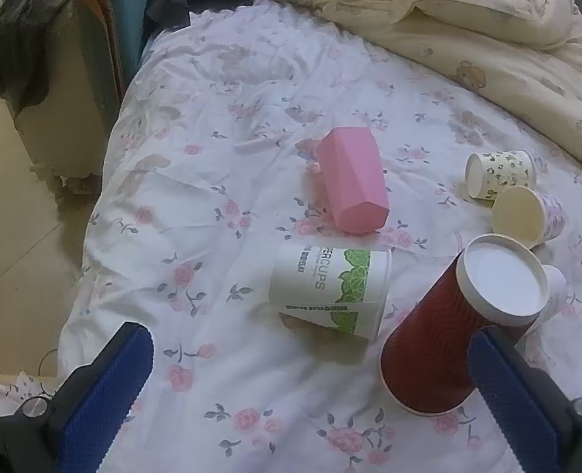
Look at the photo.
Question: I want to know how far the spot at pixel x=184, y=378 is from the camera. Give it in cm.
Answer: approximately 25.1 cm

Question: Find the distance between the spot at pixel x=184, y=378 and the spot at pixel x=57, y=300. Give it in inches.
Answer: approximately 28.6 in

